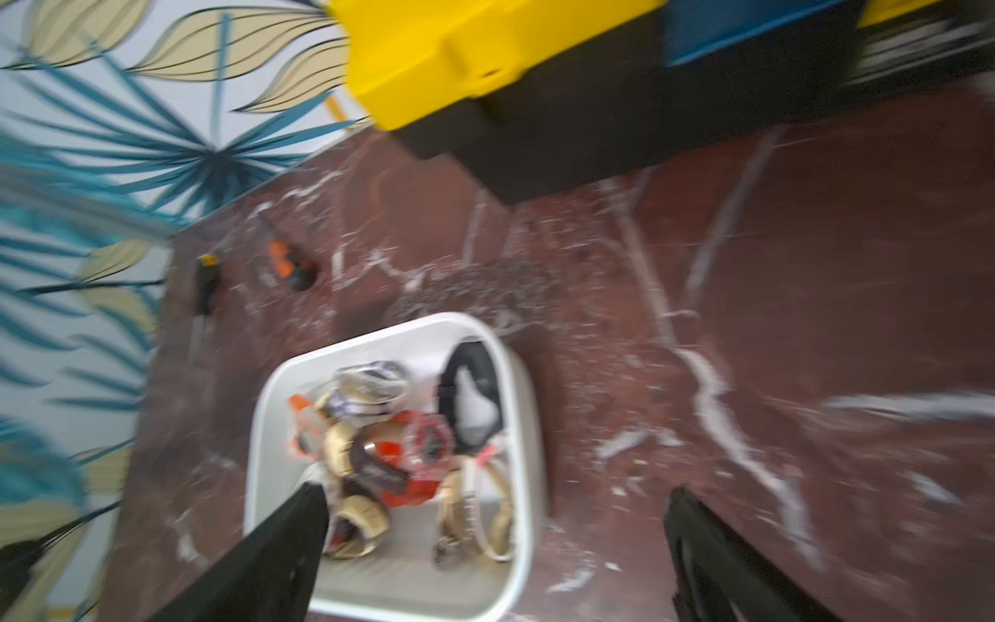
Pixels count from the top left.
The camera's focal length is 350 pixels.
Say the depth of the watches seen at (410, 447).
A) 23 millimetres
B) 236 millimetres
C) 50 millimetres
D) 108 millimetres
B) 236 millimetres
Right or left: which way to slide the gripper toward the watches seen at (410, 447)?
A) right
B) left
B) left
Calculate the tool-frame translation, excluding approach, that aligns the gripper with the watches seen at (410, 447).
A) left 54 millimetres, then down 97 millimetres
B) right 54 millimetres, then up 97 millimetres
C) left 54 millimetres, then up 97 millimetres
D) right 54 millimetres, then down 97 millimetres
A) left 54 millimetres, then down 97 millimetres
